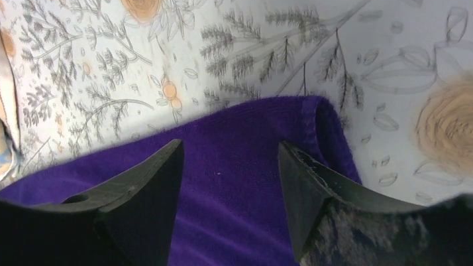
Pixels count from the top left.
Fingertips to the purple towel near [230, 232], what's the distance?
75 millimetres.
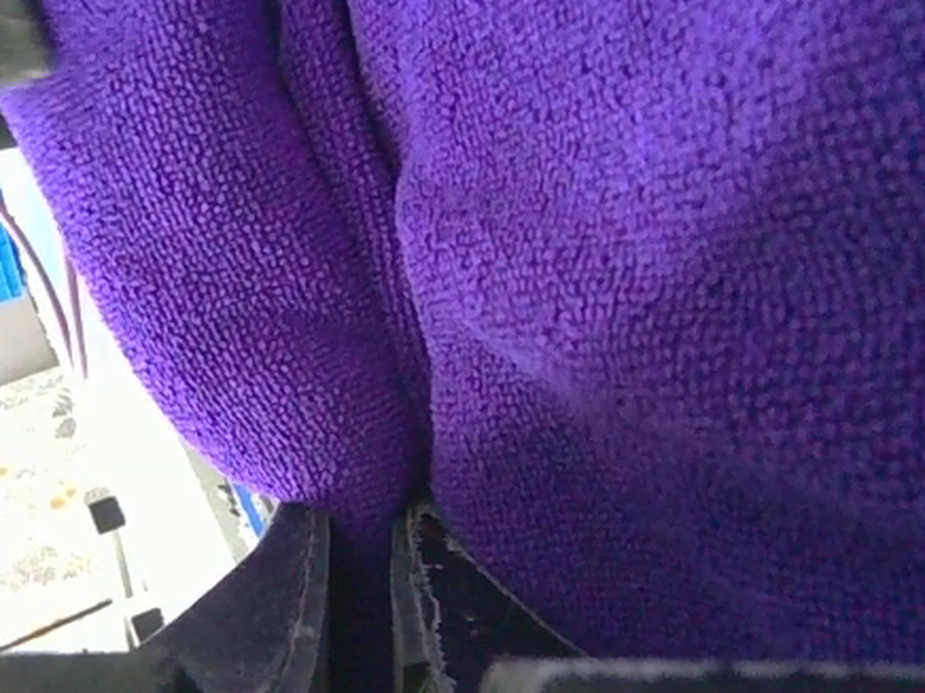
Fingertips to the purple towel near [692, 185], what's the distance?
84 millimetres.
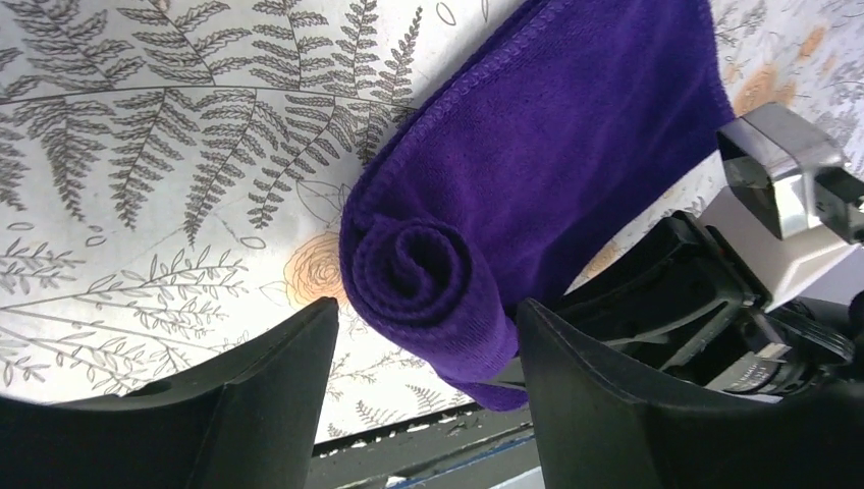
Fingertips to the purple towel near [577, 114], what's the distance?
116 millimetres.
